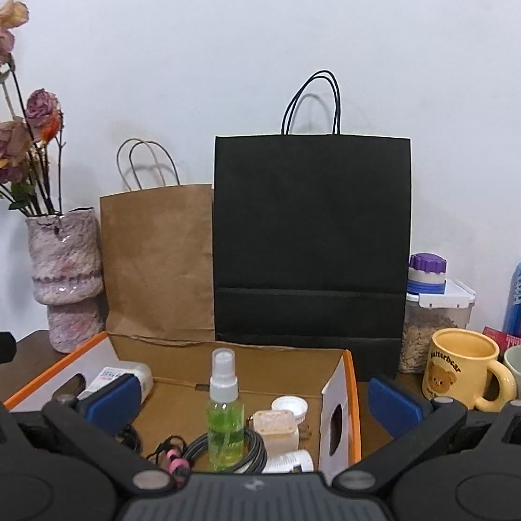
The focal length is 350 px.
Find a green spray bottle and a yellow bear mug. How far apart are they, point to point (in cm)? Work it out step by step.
Green spray bottle: at (225, 415), depth ≈ 27.2 cm
Yellow bear mug: at (461, 369), depth ≈ 35.5 cm
Gap across the image ≈ 26.7 cm
Depth gap = 35.5 - 27.2 = 8.3 cm
Total distance = √(gap across the image² + depth gap²) = √(26.7² + 8.3²) = 28.0 cm
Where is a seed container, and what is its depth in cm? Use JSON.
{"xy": [434, 327], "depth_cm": 43.7}
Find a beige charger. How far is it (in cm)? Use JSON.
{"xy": [276, 430], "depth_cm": 32.0}
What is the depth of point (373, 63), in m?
0.440
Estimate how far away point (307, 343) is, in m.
0.462
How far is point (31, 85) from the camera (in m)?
0.522
